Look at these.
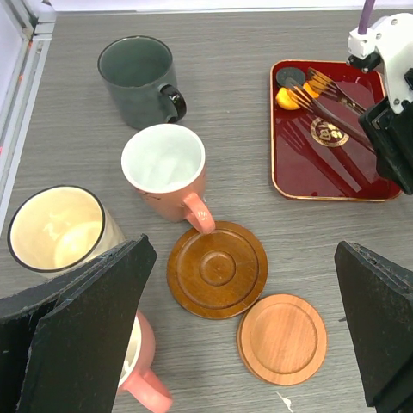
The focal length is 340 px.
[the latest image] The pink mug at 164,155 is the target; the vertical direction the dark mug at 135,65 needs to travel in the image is down.
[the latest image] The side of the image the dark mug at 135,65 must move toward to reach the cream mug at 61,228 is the left.
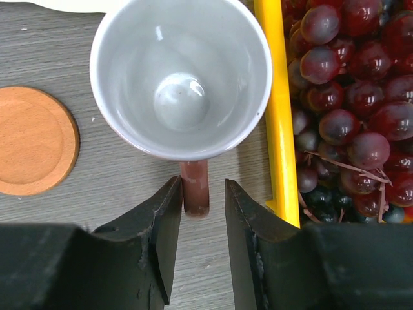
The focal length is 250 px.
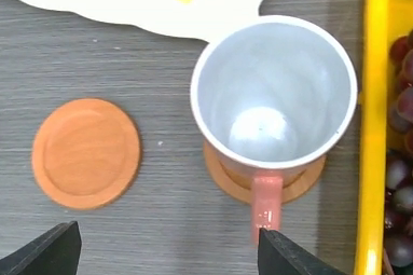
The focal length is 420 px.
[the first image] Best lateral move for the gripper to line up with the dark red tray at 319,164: right.
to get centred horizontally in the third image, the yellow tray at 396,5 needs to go left.
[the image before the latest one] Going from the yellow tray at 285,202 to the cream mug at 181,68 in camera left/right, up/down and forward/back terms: 2.6 inches left, 3.2 inches up and 1.0 inches back.
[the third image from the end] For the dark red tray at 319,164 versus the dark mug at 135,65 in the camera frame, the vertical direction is down.
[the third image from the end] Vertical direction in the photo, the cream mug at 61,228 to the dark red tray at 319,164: up.
